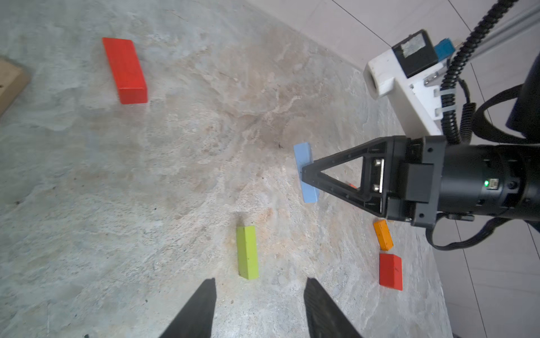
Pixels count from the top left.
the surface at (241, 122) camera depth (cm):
31.2
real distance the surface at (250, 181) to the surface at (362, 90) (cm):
45.9
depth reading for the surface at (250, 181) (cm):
29.6
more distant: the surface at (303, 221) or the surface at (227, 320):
surface at (303, 221)
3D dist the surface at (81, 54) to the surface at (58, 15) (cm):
4.7
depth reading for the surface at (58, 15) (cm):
22.0
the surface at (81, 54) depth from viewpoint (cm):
22.3
